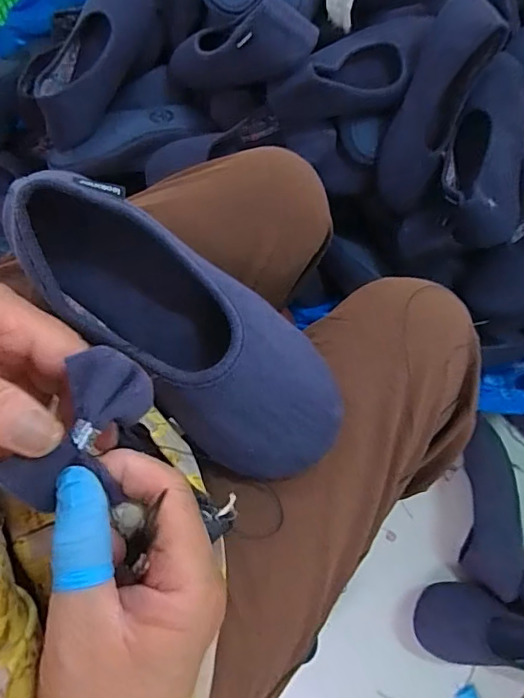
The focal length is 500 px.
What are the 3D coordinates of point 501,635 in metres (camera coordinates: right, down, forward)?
(0.316, 0.379, 0.718)

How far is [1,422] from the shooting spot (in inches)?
7.50

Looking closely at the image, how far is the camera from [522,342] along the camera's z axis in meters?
0.756

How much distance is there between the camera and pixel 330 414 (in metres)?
0.309

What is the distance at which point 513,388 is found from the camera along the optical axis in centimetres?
80.5

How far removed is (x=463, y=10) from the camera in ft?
1.940

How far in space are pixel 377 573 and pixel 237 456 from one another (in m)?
0.578

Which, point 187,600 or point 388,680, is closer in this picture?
point 187,600

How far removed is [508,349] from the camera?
761mm

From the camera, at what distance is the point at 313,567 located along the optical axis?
1.032 feet

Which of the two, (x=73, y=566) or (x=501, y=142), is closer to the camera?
(x=73, y=566)

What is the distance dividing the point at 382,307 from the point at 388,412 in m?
0.075

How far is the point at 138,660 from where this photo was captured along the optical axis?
178 millimetres

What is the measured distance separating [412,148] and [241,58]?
9.86 inches

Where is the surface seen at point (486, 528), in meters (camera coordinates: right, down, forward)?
(0.319, 0.254, 0.760)

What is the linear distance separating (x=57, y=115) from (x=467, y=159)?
0.551 m

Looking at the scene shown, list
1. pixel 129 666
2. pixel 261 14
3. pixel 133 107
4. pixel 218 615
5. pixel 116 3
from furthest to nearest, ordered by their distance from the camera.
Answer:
1. pixel 133 107
2. pixel 116 3
3. pixel 261 14
4. pixel 218 615
5. pixel 129 666

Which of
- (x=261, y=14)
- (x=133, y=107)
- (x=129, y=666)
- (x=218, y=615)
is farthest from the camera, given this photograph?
(x=133, y=107)

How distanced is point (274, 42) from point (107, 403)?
514 mm

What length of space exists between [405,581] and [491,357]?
351 mm

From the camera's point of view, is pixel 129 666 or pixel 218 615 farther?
pixel 218 615

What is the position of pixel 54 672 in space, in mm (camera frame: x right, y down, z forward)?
(-70, 109, 172)

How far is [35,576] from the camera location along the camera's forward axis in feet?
0.766
